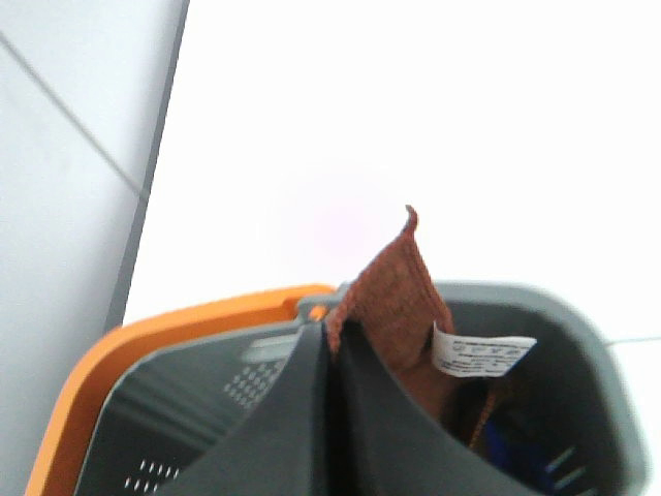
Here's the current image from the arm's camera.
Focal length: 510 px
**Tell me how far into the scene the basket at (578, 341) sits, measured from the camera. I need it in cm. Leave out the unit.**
22.1

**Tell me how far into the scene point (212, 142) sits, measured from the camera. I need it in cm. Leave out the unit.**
58.5

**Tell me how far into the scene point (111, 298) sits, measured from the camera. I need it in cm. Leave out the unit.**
54.0

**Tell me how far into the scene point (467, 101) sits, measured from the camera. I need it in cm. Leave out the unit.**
52.8

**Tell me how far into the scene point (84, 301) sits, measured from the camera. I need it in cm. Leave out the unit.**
50.5

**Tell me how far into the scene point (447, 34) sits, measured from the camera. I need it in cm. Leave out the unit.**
57.9

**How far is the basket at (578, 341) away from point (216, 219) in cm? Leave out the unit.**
38.4

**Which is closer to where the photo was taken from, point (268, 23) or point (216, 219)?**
point (216, 219)

